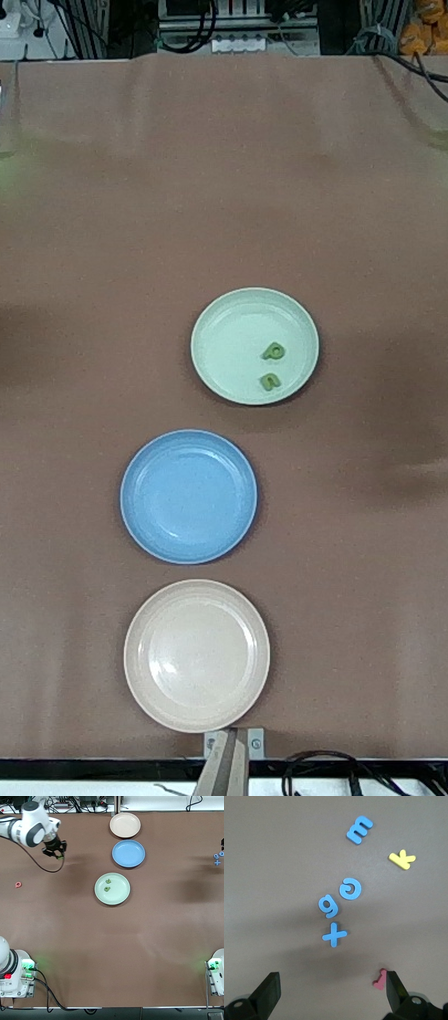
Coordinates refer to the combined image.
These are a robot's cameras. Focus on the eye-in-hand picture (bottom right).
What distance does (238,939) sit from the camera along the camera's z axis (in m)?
0.29

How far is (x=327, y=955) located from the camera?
282mm

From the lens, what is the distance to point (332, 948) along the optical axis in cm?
28.0

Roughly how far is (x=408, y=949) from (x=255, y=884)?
0.832ft

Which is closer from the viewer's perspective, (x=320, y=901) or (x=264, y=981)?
(x=264, y=981)

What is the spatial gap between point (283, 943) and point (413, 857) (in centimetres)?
23.2

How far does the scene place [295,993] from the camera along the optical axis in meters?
0.29

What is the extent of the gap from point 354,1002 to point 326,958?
0.285 ft

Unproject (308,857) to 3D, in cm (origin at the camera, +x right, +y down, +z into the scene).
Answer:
(-4.1, -7.4, 26.9)

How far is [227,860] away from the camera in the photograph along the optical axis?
0.28m

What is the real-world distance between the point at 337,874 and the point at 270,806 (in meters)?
0.14

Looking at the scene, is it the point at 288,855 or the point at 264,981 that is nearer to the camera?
the point at 264,981

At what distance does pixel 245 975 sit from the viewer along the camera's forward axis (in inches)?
11.64

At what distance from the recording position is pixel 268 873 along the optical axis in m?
0.28

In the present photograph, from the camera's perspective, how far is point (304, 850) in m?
0.27

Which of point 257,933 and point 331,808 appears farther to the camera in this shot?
point 257,933

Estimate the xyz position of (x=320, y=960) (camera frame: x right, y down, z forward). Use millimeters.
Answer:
(-24, 83, 283)

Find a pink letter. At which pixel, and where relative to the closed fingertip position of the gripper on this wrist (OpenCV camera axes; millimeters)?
(380, 979), offset (71, 50, 109)
